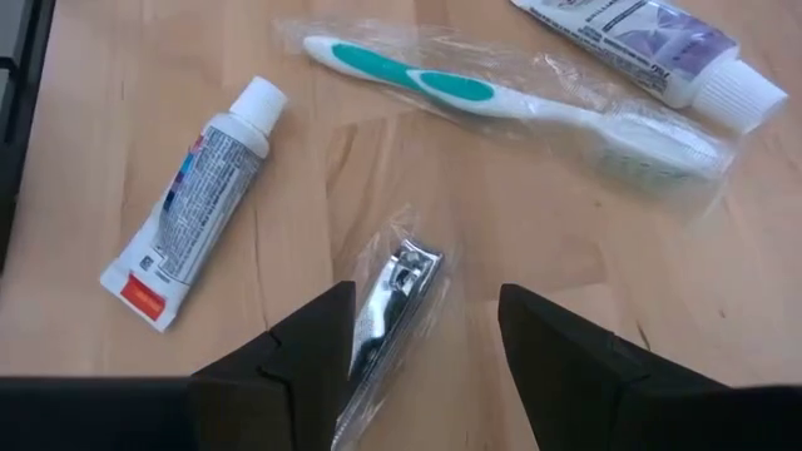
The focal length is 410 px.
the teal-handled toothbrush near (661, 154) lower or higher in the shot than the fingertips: higher
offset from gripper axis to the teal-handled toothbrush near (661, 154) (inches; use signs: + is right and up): 3, 1
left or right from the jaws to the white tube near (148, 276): left
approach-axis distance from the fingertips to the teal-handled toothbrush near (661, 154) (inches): 1
